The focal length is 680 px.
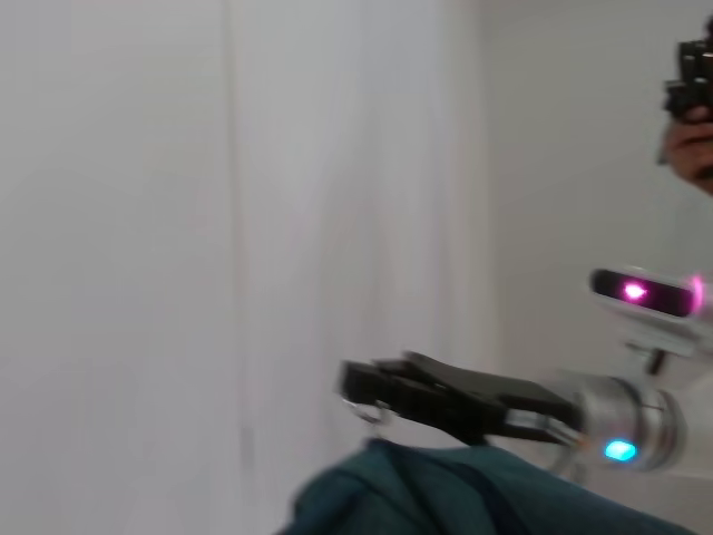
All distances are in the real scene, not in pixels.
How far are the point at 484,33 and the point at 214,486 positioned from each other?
1.208 meters

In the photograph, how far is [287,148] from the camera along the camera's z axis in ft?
2.528

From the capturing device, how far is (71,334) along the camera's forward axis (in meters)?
0.490

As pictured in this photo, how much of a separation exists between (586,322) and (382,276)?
0.623m

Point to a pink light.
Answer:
(632, 291)

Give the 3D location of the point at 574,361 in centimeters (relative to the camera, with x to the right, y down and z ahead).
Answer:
(46.3, 18.7, 140.4)

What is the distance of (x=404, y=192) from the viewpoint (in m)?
1.061

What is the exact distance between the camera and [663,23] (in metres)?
1.355

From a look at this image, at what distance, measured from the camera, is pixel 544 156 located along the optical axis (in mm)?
1430

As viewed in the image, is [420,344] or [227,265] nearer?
[227,265]

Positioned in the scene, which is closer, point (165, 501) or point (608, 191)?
point (165, 501)

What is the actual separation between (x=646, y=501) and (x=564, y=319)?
378 millimetres

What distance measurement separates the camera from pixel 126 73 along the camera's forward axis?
1.838ft

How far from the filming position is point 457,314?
1233 mm

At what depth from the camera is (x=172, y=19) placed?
2.018 feet

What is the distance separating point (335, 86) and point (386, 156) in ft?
0.519

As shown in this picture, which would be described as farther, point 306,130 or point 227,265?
point 306,130

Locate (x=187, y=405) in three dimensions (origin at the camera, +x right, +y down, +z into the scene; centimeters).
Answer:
(-14.0, 11.6, 59.0)
